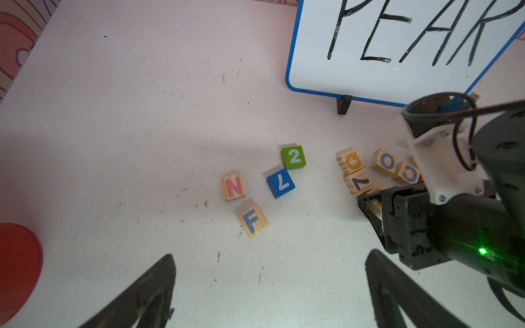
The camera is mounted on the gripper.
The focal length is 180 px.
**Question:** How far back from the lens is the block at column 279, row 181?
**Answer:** 0.251 m

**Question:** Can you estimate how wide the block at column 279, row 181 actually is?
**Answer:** 0.032 m

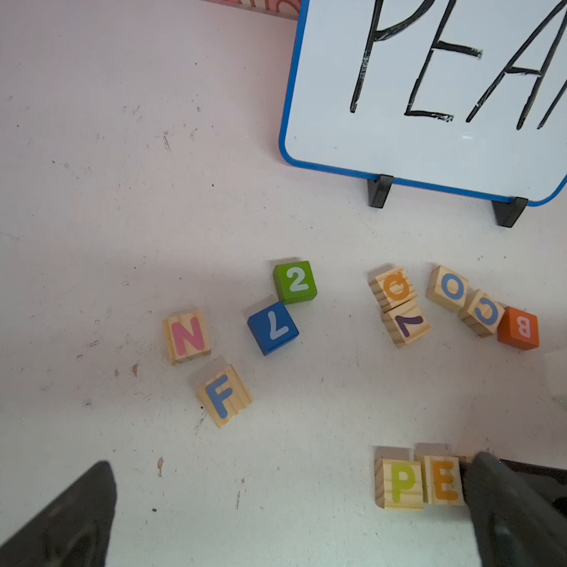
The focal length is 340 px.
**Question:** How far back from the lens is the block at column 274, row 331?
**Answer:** 0.257 m

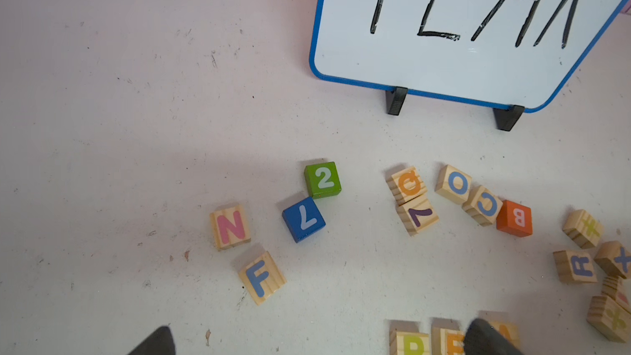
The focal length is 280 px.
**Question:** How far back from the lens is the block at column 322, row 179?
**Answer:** 0.268 m

